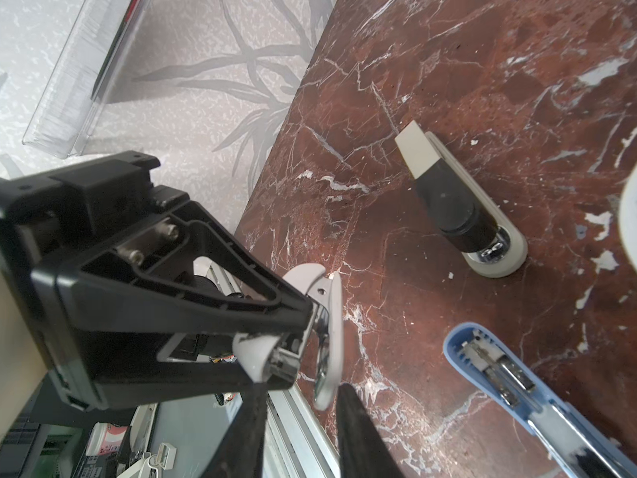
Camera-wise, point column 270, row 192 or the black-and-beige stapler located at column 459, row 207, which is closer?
the black-and-beige stapler located at column 459, row 207
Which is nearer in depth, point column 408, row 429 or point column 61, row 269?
point column 61, row 269
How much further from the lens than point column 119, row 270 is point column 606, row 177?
~91 mm
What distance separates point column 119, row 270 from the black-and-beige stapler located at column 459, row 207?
~179 mm
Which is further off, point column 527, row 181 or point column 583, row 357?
point column 527, row 181
